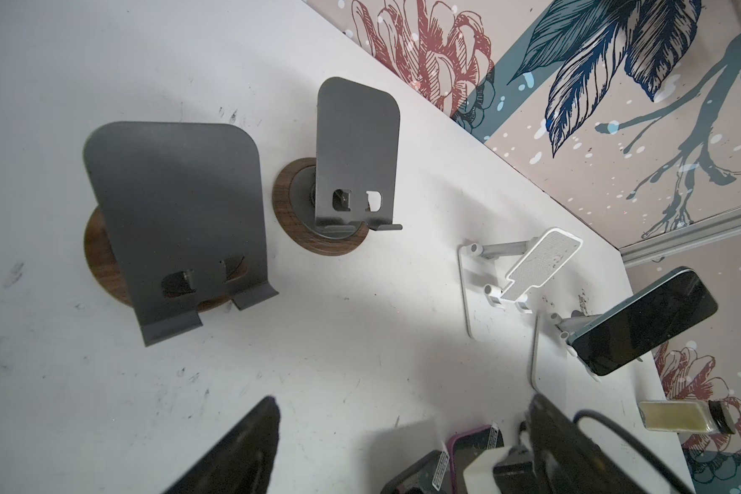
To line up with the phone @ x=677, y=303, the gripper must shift right.
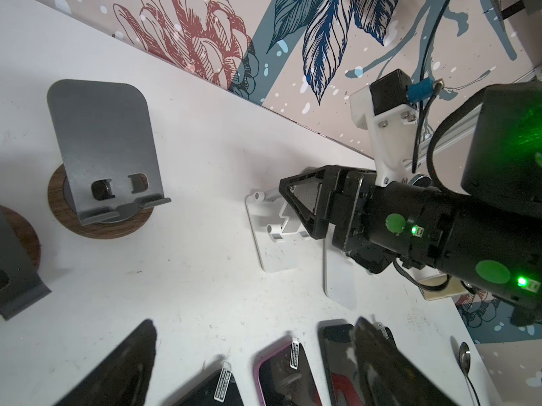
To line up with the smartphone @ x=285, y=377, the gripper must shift right.
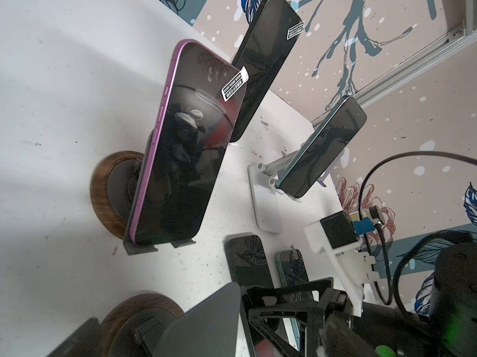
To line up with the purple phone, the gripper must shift left.
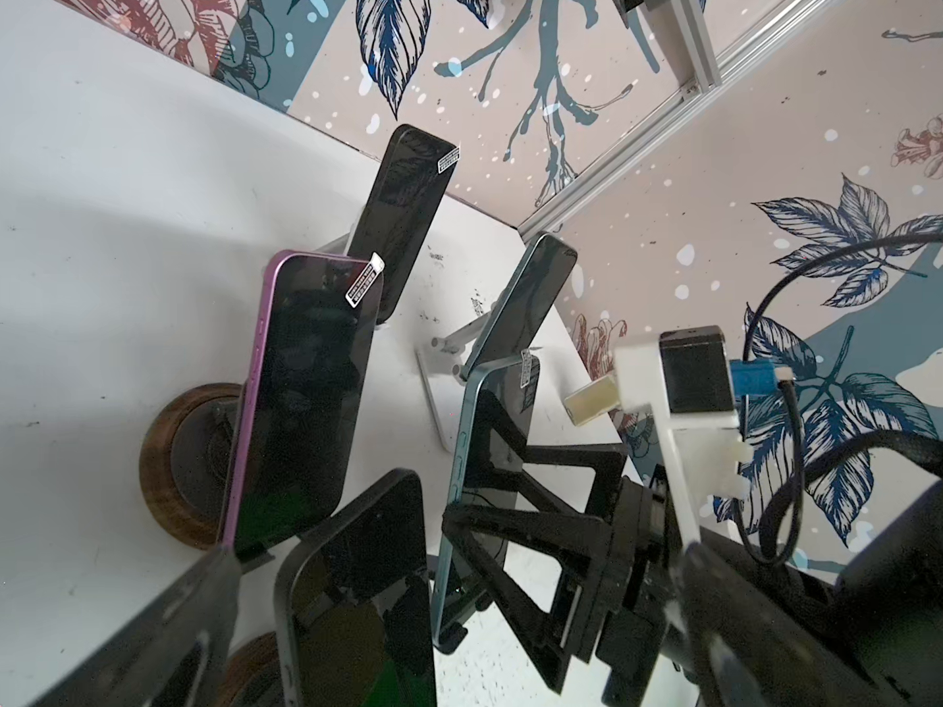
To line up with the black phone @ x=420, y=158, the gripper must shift left.
